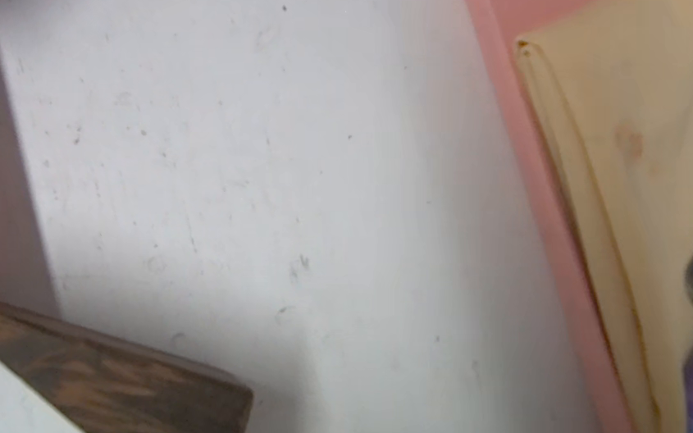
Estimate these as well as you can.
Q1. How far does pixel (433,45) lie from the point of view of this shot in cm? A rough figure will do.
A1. approximately 16 cm

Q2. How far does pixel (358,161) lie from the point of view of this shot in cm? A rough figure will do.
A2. approximately 15 cm

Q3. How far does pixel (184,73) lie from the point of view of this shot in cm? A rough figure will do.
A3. approximately 13 cm

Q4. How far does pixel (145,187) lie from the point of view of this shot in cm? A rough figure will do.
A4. approximately 12 cm

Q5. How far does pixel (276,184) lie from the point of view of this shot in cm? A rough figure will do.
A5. approximately 14 cm

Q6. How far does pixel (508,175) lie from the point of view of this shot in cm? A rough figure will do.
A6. approximately 16 cm

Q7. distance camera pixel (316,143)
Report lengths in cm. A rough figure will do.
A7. approximately 14 cm

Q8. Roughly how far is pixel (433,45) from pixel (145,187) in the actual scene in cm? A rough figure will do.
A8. approximately 8 cm

